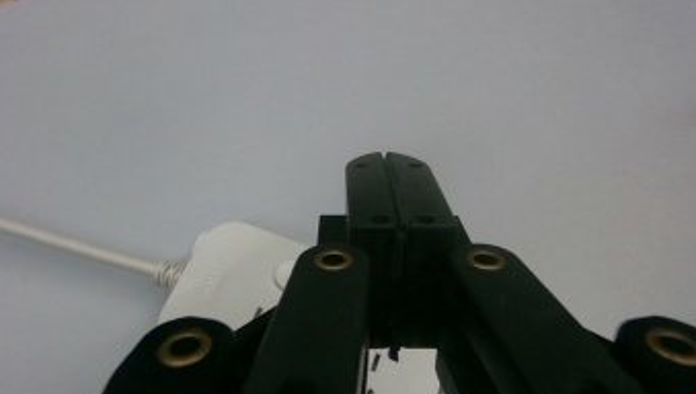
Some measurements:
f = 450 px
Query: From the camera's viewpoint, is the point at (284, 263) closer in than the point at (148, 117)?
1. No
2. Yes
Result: 2
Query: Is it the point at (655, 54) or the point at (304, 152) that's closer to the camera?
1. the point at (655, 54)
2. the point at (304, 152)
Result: 2
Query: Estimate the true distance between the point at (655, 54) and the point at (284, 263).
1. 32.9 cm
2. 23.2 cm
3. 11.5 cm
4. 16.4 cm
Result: 1
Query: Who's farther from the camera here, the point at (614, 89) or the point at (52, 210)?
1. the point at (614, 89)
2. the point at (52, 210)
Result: 1
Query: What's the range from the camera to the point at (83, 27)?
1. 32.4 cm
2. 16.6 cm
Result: 1
